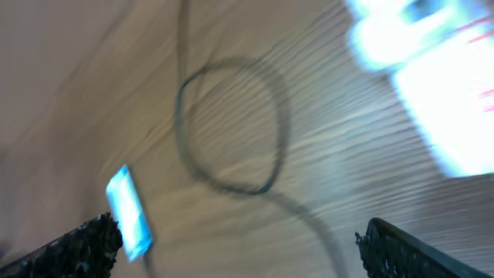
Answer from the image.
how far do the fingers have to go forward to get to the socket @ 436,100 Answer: The socket @ 436,100 is 127 millimeters ahead.
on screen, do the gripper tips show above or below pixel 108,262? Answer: In the photo, the gripper tips are above pixel 108,262.
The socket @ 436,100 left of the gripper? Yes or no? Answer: no
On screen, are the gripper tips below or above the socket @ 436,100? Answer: The gripper tips appear below the socket @ 436,100 in the photo.
